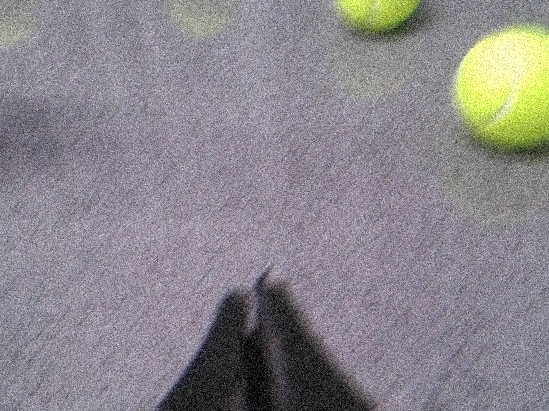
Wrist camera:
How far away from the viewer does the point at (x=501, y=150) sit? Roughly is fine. About 359 mm.
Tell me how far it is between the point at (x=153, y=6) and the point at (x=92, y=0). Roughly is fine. About 68 mm.
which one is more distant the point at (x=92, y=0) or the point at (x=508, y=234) The point at (x=92, y=0).
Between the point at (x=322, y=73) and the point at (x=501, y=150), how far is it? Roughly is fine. About 138 mm.
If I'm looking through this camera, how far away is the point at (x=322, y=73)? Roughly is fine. About 438 mm.
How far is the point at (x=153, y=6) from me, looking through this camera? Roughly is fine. About 551 mm.
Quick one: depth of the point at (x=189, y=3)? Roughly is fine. About 548 mm.
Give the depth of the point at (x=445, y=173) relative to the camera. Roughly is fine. About 348 mm.
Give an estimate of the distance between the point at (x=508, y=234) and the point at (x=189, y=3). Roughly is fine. About 361 mm.
